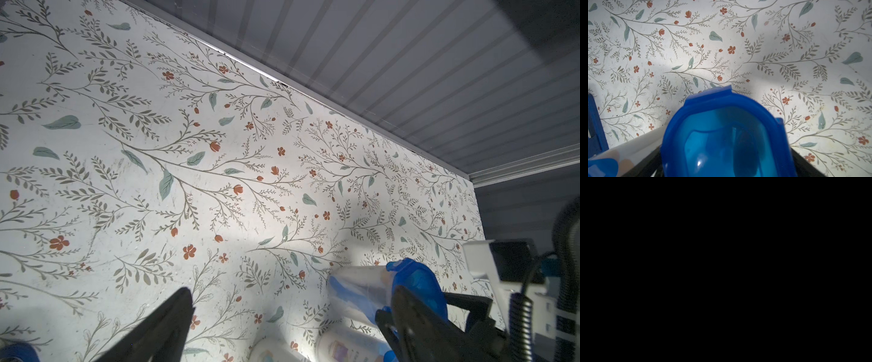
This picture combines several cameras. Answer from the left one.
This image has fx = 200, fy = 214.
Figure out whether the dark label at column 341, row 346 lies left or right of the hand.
right
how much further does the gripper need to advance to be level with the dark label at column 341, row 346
8.8cm
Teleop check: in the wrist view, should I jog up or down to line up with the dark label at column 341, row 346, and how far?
22.2cm down
